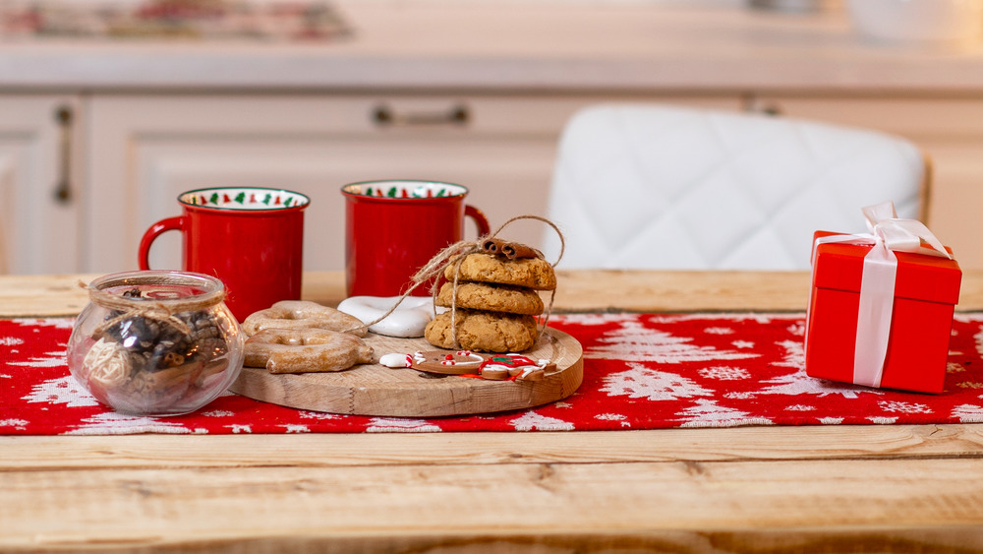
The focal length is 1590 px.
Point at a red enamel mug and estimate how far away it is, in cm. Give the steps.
Location: (240, 242)
Edges: (153, 224), (303, 264)
Apparent span = sqrt((303 - 153)^2 + (264 - 224)^2) = 155 px
Physical span: about 11.3 cm
Depth = focal length * physical span / apparent span = 1590 * 11.3 / 155 = 115.9 cm
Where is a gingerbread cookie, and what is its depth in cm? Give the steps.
Location: (473, 364)
Edges: (378, 360), (555, 368)
Apparent span = sqrt((555 - 378)^2 + (368 - 360)^2) = 177 px
Physical span: about 11.7 cm
Depth = focal length * physical span / apparent span = 1590 * 11.7 / 177 = 105.1 cm
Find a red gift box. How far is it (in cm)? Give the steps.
Location: (905, 326)
Edges: (811, 300), (951, 332)
Apparent span = sqrt((951 - 811)^2 + (332 - 300)^2) = 144 px
Physical span: about 9.8 cm
Depth = focal length * physical span / apparent span = 1590 * 9.8 / 144 = 108.2 cm
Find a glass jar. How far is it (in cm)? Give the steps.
Location: (156, 341)
Edges: (68, 345), (243, 339)
Apparent span = sqrt((243 - 68)^2 + (345 - 339)^2) = 175 px
Physical span: about 10.9 cm
Depth = focal length * physical span / apparent span = 1590 * 10.9 / 175 = 99.0 cm
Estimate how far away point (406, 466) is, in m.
0.954
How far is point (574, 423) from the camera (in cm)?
101.9
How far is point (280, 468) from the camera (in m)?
0.947
